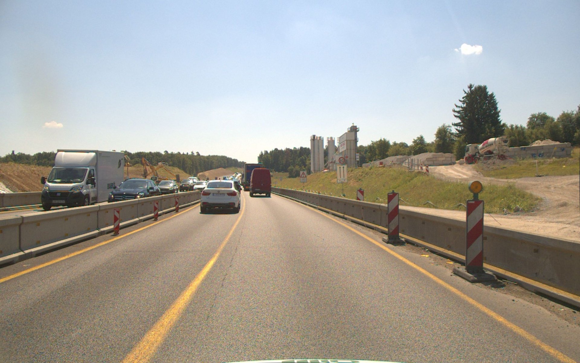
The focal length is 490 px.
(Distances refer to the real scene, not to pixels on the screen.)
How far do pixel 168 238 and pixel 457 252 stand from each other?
751 cm

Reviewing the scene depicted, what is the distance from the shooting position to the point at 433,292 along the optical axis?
6.83 m

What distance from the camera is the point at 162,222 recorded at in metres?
17.7

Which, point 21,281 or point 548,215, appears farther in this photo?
point 548,215

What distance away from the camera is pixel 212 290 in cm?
692

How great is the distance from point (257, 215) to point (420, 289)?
1517 centimetres

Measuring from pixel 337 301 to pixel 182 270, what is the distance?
3.25 metres

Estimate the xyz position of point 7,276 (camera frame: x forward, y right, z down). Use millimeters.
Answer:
(7718, -4550, 1471)

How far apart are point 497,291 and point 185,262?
5530 mm

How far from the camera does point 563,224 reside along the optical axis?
18333 mm

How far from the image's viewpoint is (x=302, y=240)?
12709mm

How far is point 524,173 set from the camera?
1952 inches

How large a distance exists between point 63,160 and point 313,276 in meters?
21.5

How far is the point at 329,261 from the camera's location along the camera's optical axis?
30.9 ft

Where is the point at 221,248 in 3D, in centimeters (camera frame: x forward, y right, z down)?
(1103, -166, 151)

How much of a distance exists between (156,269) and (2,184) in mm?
81607

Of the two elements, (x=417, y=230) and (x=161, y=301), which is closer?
(x=161, y=301)

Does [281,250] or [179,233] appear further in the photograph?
[179,233]

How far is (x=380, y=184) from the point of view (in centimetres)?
5808

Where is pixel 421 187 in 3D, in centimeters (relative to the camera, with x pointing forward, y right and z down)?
(4492, 1168, 75)

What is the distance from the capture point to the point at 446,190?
126ft

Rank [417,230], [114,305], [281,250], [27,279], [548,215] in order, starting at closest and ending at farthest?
[114,305] < [27,279] < [281,250] < [417,230] < [548,215]

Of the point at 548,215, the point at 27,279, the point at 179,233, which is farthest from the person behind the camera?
the point at 548,215
